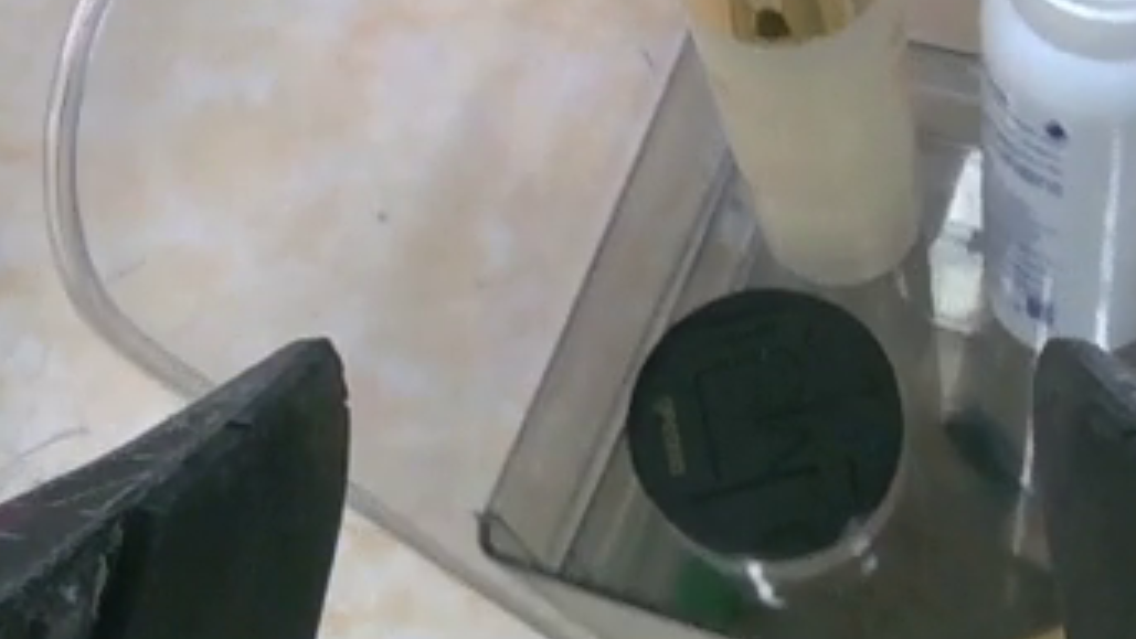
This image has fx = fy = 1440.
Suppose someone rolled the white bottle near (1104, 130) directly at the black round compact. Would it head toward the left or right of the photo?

Left

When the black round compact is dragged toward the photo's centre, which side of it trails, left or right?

Right

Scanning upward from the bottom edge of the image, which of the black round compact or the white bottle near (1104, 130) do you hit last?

The white bottle

